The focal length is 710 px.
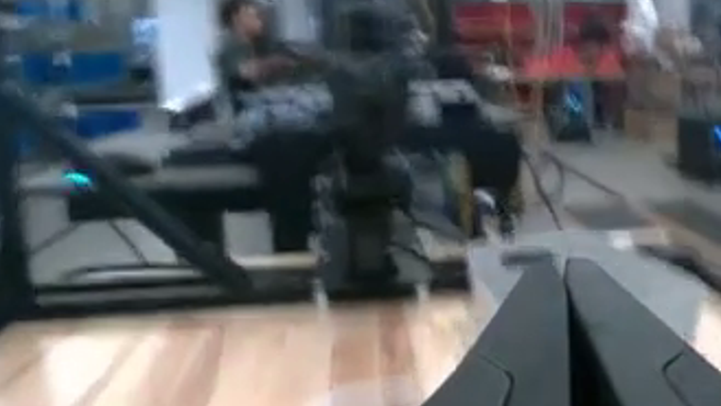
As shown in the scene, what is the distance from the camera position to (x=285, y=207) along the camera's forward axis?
1164mm

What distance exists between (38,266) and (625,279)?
25.85 inches

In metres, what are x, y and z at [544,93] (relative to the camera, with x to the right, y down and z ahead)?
(1.283, -0.760, 4.759)

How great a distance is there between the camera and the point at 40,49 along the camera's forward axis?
4.071 meters

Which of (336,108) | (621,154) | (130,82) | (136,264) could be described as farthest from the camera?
(621,154)

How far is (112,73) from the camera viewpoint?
4.048 meters

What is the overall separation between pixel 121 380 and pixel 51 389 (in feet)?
0.174

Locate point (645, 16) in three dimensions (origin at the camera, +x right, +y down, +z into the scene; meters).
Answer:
(1.936, -1.269, 4.525)

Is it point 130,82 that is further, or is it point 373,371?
point 130,82

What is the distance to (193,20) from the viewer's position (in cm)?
392.5

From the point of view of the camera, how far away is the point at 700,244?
11.654ft

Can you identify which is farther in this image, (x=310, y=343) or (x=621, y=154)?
(x=621, y=154)

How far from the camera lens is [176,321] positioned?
0.771 m

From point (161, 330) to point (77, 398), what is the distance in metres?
0.138

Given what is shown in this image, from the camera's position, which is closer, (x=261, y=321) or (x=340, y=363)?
(x=340, y=363)

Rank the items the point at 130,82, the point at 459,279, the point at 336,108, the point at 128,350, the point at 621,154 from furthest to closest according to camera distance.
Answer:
the point at 621,154, the point at 130,82, the point at 459,279, the point at 128,350, the point at 336,108

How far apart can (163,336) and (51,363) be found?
9.5 centimetres

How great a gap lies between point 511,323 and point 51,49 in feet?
14.379

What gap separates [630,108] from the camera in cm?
468.8

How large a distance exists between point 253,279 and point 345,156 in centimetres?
18.2

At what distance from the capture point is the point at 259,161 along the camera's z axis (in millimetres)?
1154

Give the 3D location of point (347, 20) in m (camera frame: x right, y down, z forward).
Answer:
(-0.010, -0.168, 0.659)

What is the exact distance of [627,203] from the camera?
4308mm
